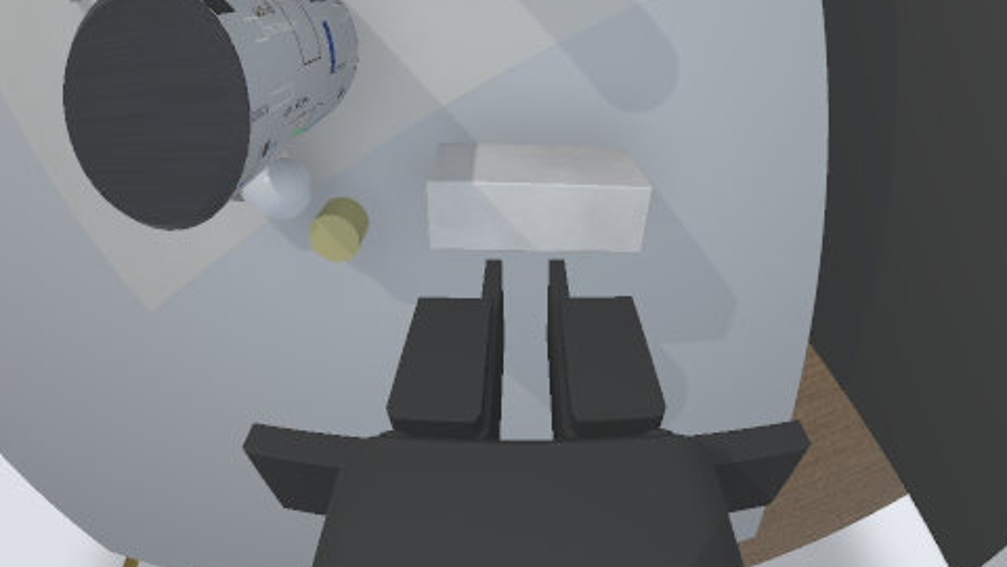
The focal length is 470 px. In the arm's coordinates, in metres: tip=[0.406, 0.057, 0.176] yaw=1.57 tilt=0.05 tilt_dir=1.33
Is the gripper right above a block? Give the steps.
Block: at (536, 198)
Where the gripper would land: (511, 137)
Error right in the image ≈ 0.008 m
Error up in the image ≈ -0.010 m
Image right, in the arm's axes = (cos(yaw), sin(yaw)) = (cos(1.57), sin(1.57)) = (0.001, 1.000)
Image up, in the arm's axes = (-sin(yaw), cos(yaw)) = (-1.000, 0.001)
Move = error right × image right + error up × image up = 0.008 × (0.001, 1.000) + (-0.010) × (-1.000, 0.001) = (0.010, 0.008) m
New position = tip + move = (0.406, 0.057) + (0.010, 0.008) = (0.416, 0.065) m
Length of the move = √(0.010² + 0.008²) = 0.013 m
Lined up (within 0.02 m)? 0.013 < 0.02, so yes
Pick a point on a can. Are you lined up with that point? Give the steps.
Can: at (200, 87)
Where the gripper would land: (511, 137)
Error right in the image ≈ -0.079 m
Error up in the image ≈ 0.053 m
Image right, in the arm's axes = (cos(yaw), sin(yaw)) = (cos(1.57), sin(1.57)) = (0.001, 1.000)
Image up, in the arm's axes = (-sin(yaw), cos(yaw)) = (-1.000, 0.001)
Move = error right × image right + error up × image up = -0.079 × (0.001, 1.000) + 0.053 × (-1.000, 0.001) = (-0.053, -0.079) m
New position = tip + move = (0.406, 0.057) + (-0.053, -0.079) = (0.353, -0.022) m
Length of the move = √((-0.053)² + (-0.079)²) = 0.095 m
Lined up (within 0.02 m)? 0.095 ≥ 0.02, so no
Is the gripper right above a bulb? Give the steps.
Bulb: at (280, 190)
Where the gripper would land: (511, 137)
Error right in the image ≈ -0.107 m
Error up in the image ≈ -0.010 m
Image right, in the arm's axes = (cos(yaw), sin(yaw)) = (cos(1.57), sin(1.57)) = (0.001, 1.000)
Image up, in the arm's axes = (-sin(yaw), cos(yaw)) = (-1.000, 0.001)
Move = error right × image right + error up × image up = -0.107 × (0.001, 1.000) + (-0.010) × (-1.000, 0.001) = (0.010, -0.107) m
New position = tip + move = (0.406, 0.057) + (0.010, -0.107) = (0.416, -0.050) m
Length of the move = √(0.010² + (-0.107)²) = 0.107 m
Lined up (within 0.02 m)? 0.107 ≥ 0.02, so no
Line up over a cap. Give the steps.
Cap: at (338, 229)
Where the gripper would land: (511, 137)
Error right in the image ≈ -0.084 m
Error up in the image ≈ -0.035 m
Image right, in the arm's axes = (cos(yaw), sin(yaw)) = (cos(1.57), sin(1.57)) = (0.001, 1.000)
Image up, in the arm's axes = (-sin(yaw), cos(yaw)) = (-1.000, 0.001)
Move = error right × image right + error up × image up = -0.084 × (0.001, 1.000) + (-0.035) × (-1.000, 0.001) = (0.035, -0.084) m
New position = tip + move = (0.406, 0.057) + (0.035, -0.084) = (0.441, -0.027) m
Length of the move = √(0.035² + (-0.084)²) = 0.091 m
Lined up before moving (within 0.02 m)? 0.091 ≥ 0.02, so no
